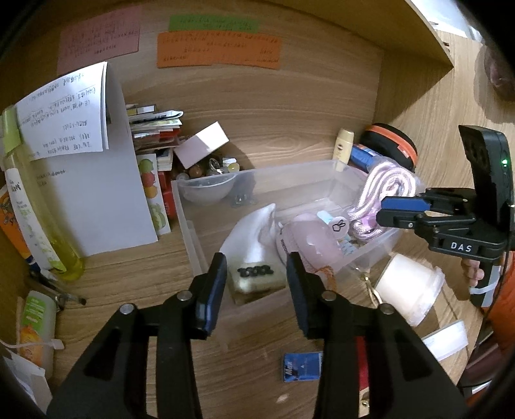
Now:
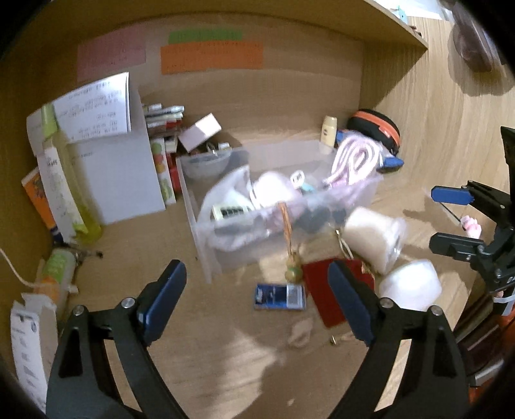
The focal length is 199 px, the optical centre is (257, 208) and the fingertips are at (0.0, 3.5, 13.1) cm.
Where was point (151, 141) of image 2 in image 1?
[138, 157]
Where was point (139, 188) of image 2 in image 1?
[124, 215]
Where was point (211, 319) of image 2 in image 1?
[232, 393]
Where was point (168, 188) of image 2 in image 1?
[161, 215]
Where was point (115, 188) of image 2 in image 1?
[95, 215]
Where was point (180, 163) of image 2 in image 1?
[177, 185]
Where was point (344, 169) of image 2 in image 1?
[374, 202]
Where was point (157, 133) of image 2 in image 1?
[147, 146]
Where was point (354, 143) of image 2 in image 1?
[388, 173]
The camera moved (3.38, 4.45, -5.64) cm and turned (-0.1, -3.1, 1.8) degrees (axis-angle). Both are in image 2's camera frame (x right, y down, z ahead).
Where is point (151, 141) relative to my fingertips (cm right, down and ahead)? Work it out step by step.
In image 1: (138, 157)
Lens distortion: too large to triangulate
Depth ≈ 25.0 cm
Right of the camera ≈ -15.7 cm
Down from the camera ≈ -9.9 cm
Offset = (right, down, depth) - fingertips = (-15.7, -9.9, 25.0) - (0.0, 3.5, 13.1) = (-15.7, -13.4, 11.9) cm
Is that point where the fingertips would close? no
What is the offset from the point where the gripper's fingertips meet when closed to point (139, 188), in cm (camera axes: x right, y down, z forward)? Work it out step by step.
In image 1: (124, 215)
Lens distortion: too large to triangulate
Depth ≈ 26.1 cm
Right of the camera ≈ -17.9 cm
Down from the camera ≈ -3.1 cm
Offset = (right, down, depth) - fingertips = (-17.9, -3.1, 26.1) - (0.0, 3.5, 13.1) = (-17.9, -6.6, 13.0) cm
Is that point where the fingertips would close? no
